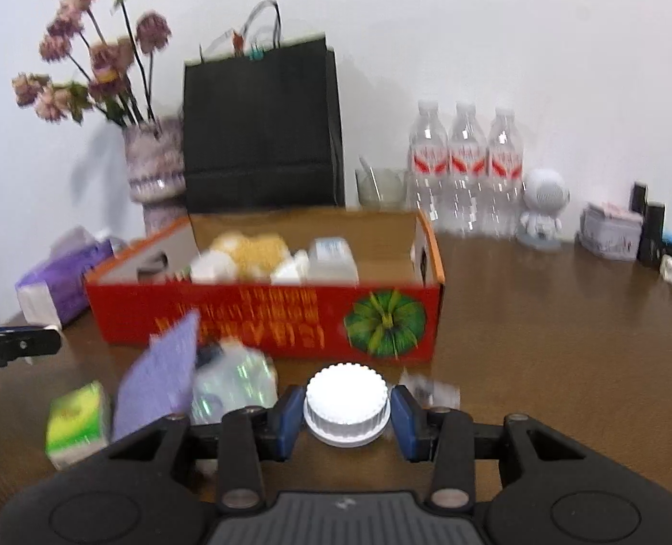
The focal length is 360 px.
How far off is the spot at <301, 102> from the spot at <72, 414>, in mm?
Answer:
469 mm.
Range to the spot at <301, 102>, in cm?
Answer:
47.6 cm.
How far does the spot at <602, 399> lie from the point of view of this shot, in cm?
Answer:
20.2 cm.
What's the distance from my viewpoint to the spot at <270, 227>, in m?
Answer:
0.477 m.
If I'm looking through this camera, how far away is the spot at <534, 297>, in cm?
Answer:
36.1 cm.
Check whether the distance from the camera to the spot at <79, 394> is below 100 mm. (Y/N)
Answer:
N.
